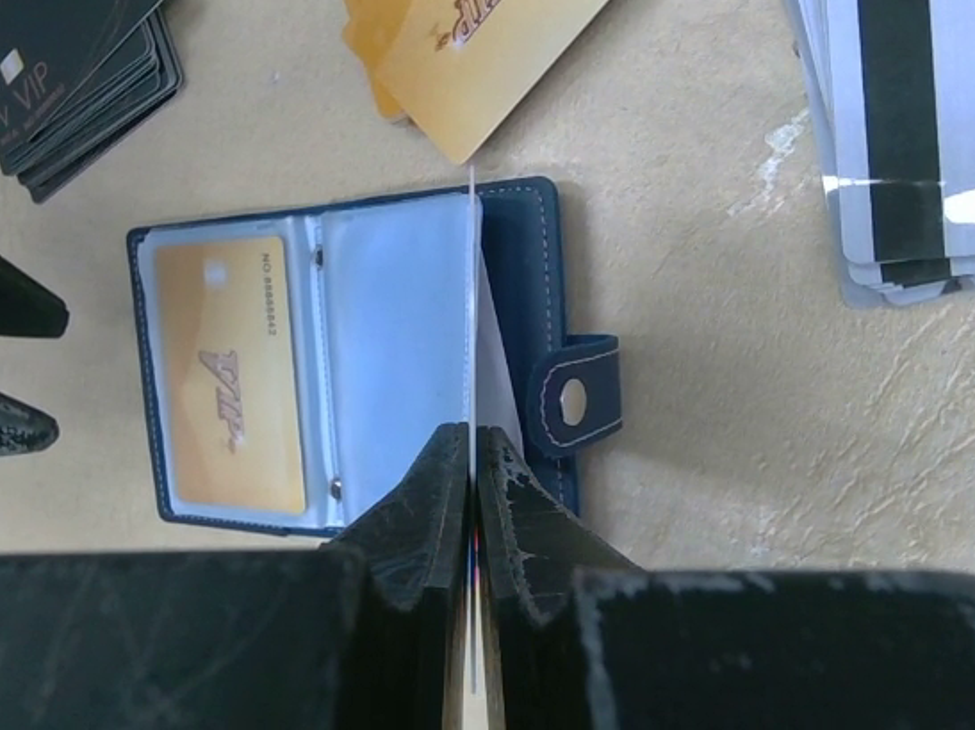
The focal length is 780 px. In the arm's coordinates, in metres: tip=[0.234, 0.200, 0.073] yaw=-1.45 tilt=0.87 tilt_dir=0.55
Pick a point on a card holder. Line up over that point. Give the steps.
Card holder: pixel (357, 285)
Where the gripper would land: (536, 423)
Gap right in the picture ≈ -0.065 m
Gap up in the picture ≈ 0.031 m
Picture right, in the arm's axes = (cos(yaw), sin(yaw)) = (cos(-1.45), sin(-1.45)) = (0.121, -0.993)
Picture up, in the arm's axes = (-sin(yaw), cos(yaw)) = (0.993, 0.121)
Move = gap right × picture right + gap up × picture up = -0.065 × (0.121, -0.993) + 0.031 × (0.993, 0.121) = (0.023, 0.068) m
New position = tip + move = (0.234, 0.200) + (0.023, 0.068) = (0.257, 0.268) m
Distance to move = √(0.023² + 0.068²) = 0.072 m
Lined up before moving (within 0.02 m)? 0.072 ≥ 0.02, so no
